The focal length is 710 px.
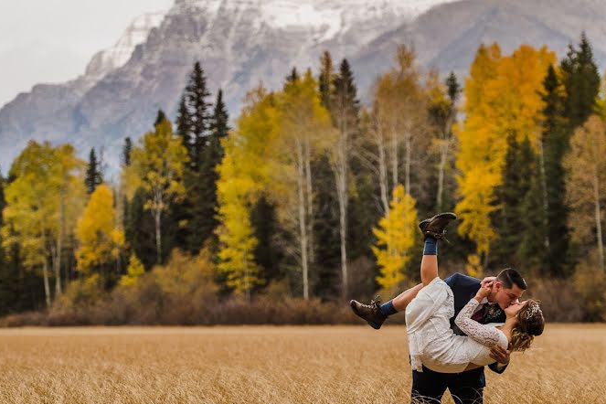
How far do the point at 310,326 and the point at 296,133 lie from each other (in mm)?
10615

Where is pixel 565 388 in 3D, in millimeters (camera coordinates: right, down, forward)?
(3428, 2429, 9343)

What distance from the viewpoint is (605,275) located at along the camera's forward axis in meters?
30.8

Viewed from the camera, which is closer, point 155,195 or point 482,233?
point 482,233

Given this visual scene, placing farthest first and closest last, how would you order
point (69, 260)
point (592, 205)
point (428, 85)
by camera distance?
point (69, 260) > point (428, 85) > point (592, 205)

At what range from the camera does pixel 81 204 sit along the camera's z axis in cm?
5944

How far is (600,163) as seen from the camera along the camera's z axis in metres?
33.1

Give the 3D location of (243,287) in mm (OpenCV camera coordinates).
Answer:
(-3209, 4609, 38487)

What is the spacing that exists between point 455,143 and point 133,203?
2392 cm

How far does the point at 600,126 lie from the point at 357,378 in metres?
26.3

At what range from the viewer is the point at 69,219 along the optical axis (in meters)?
56.0

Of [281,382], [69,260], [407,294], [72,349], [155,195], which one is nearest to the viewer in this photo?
[407,294]

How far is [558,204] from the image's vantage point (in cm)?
3622

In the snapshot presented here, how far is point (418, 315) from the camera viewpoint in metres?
6.27

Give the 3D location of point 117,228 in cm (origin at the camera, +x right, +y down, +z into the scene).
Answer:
(-1462, 205, 5607)

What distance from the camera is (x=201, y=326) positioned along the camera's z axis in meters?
36.1

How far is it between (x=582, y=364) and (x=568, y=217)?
2426cm

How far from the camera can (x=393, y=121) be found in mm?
36882

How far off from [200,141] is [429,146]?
18825mm

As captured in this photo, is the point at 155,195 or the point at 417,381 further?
the point at 155,195

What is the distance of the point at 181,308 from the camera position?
38.0 metres

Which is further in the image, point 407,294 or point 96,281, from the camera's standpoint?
point 96,281

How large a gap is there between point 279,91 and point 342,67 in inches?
325
